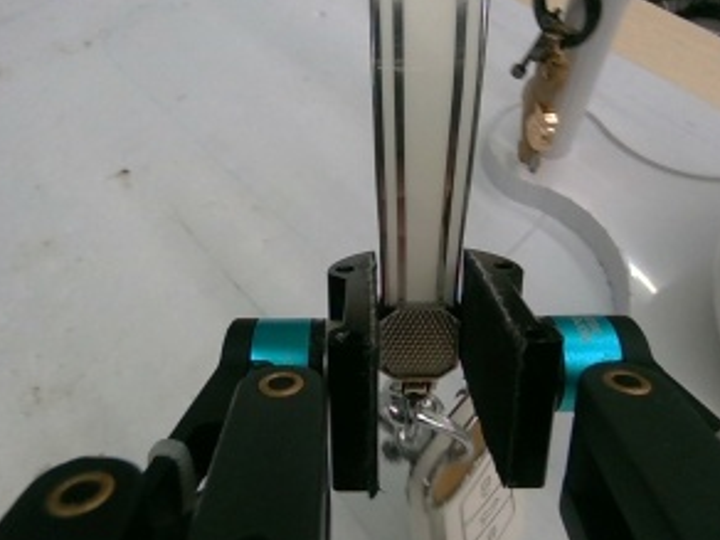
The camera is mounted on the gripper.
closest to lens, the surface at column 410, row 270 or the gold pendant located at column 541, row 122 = the surface at column 410, row 270
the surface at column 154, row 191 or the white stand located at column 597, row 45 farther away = the surface at column 154, row 191
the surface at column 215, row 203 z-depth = 10.2 inches
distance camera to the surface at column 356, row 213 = 9.9 inches
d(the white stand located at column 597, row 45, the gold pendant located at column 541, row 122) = 1.3 inches
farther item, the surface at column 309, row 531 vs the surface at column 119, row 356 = the surface at column 119, row 356
